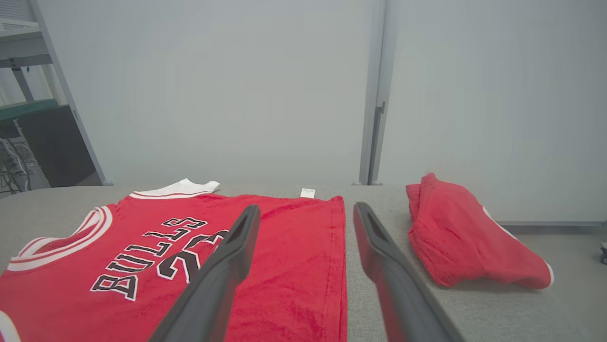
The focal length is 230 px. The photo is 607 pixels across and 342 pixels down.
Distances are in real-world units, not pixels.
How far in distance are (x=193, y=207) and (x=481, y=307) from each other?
0.42 m

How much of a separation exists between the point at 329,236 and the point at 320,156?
470 mm

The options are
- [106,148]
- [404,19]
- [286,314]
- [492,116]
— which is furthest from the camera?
[106,148]

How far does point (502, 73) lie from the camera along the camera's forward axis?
0.62 meters

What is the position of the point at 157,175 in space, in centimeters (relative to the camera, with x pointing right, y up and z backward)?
(-52.6, 5.7, -83.9)

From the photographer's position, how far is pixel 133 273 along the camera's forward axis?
272 millimetres

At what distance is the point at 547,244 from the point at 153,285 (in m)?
1.13

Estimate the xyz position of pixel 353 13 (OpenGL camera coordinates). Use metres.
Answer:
(0.127, 0.450, -0.587)

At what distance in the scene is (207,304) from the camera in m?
0.06

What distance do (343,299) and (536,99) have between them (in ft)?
2.71

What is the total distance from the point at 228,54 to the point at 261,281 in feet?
2.08

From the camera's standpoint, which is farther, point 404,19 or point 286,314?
point 404,19

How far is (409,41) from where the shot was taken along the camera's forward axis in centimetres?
60.6

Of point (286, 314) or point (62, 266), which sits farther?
point (62, 266)

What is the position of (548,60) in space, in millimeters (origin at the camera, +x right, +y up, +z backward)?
(655, 349, -593)

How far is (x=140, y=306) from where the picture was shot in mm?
238

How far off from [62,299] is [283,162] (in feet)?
2.00

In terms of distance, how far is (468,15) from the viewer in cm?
56.8

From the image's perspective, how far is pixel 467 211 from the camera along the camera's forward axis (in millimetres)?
298

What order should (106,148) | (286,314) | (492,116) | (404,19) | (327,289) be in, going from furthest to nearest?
1. (106,148)
2. (492,116)
3. (404,19)
4. (327,289)
5. (286,314)

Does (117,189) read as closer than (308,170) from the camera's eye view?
Yes

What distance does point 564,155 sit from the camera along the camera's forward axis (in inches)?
27.66

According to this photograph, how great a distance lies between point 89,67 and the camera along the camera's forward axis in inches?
26.80
